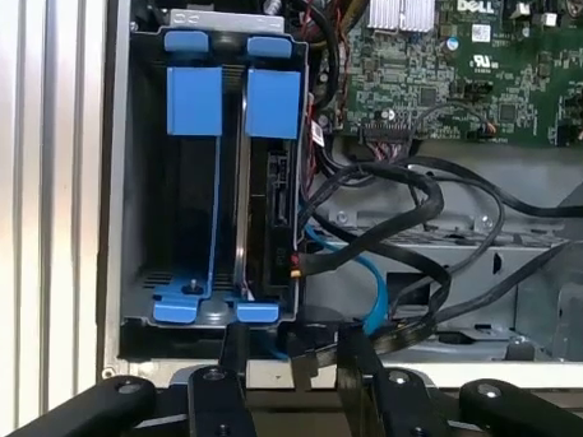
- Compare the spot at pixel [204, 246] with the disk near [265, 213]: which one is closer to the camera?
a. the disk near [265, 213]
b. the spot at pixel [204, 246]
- a. the disk near [265, 213]
